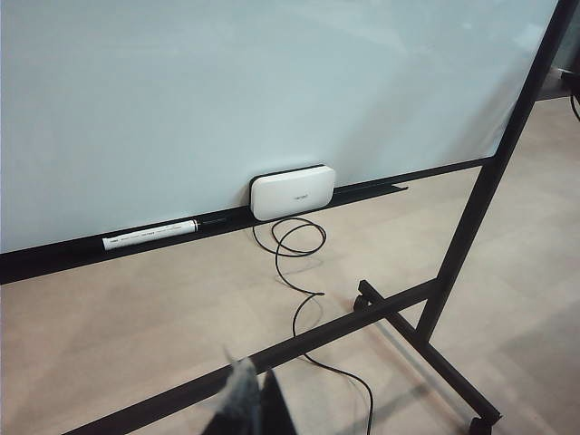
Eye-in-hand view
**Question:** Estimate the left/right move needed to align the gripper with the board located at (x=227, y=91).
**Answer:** left: 7.5 centimeters

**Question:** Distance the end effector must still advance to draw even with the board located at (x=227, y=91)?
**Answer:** around 41.2 centimeters

